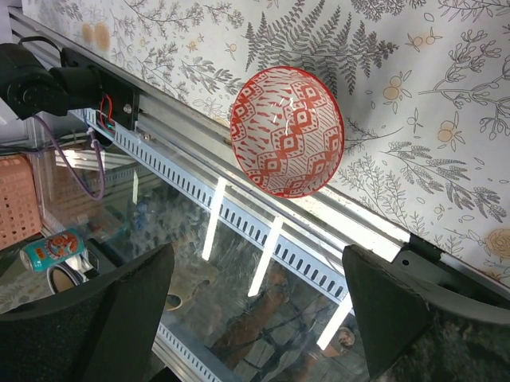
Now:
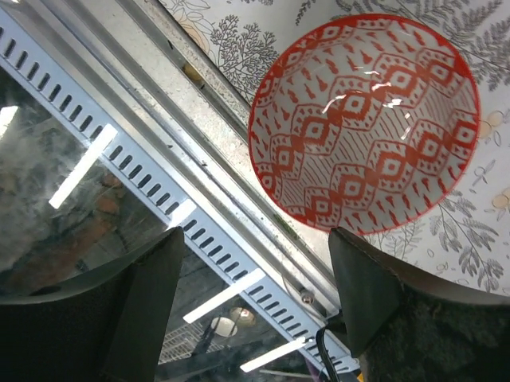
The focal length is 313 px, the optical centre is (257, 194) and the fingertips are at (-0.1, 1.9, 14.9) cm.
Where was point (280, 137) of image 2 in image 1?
[267, 154]
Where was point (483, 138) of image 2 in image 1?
[397, 98]
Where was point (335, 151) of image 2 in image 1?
[306, 150]
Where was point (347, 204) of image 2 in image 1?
[313, 178]
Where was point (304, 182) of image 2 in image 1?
[289, 175]
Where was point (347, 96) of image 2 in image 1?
[295, 115]
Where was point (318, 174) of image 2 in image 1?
[299, 168]
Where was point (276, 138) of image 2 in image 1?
[264, 155]
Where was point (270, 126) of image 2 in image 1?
[254, 149]
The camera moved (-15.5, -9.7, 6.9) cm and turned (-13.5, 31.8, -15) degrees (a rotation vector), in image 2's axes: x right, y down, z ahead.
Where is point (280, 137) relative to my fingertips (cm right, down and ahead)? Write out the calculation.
In image 1: (267, 154)
Lens distortion: small
Without the rotation = (267, 154) rotated by (13.5, -31.8, 15) degrees = (97, 41)
Parallax in x = 97 - 280 = -183 px
Pixels from centre = 97 - 257 = -160 px
Depth = (focal length * move right - pixels from centre * move ahead) / parallax = (313 * (-15.5) - (-160) * 6.9) / (-183) = (-4851.5 - (-1104)) / (-183) = -3747.5 / (-183) = 20.5 cm
Right of the camera = (x - centre x) * depth / focal length = (280 - 257) * 20.5 / 313 = 1.5 cm
Down from the camera = (y - centre y) * depth / focal length = (137 - 194) * 20.5 / 313 = -3.7 cm
From the fingertips = (right, down, depth) - fingertips = (1.5, -3.7, 20.5) - (-0.1, 1.9, 14.9) = (1.6, -5.6, 5.6) cm
Is that point where the fingertips would close? no
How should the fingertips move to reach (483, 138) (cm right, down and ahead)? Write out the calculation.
In image 1: (397, 98)
Lens distortion: small
Without the rotation = (397, 98) rotated by (13.5, -31.8, 15) degrees = (249, 42)
Parallax in x = 249 - 483 = -234 px
Pixels from centre = 249 - 257 = -8 px
Depth = (focal length * move right - pixels from centre * move ahead) / parallax = (313 * (-15.5) - (-8) * 6.9) / (-234) = (-4851.5 - (-55.2)) / (-234) = -4796.3 / (-234) = 20.5 cm
Right of the camera ≈ 15.0 cm
Down from the camera ≈ -3.7 cm
From the fingertips = (right, down, depth) - fingertips = (15.0, -3.7, 20.5) - (-0.1, 1.9, 14.9) = (15.1, -5.6, 5.6) cm
Is that point where the fingertips would close? no
